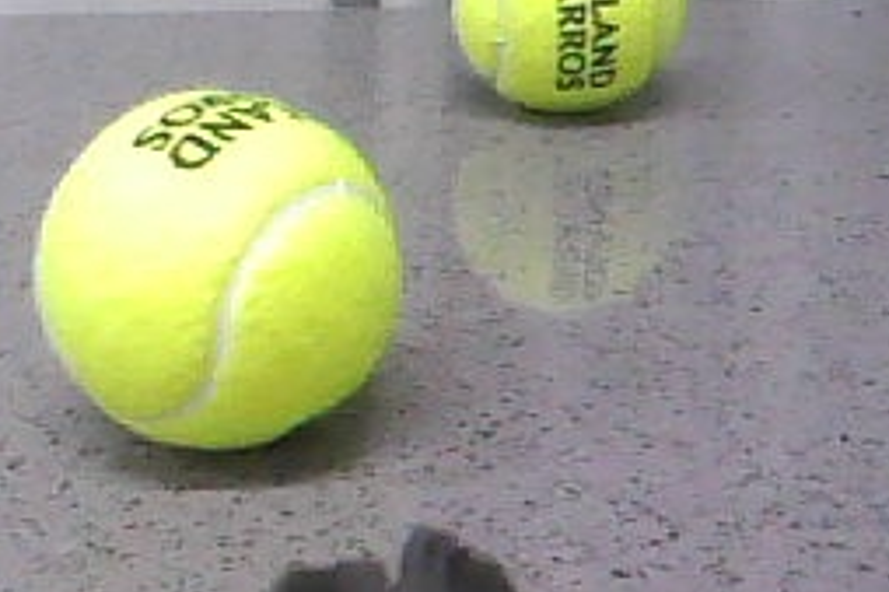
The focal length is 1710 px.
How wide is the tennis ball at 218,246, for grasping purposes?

Roughly 2.7 inches.

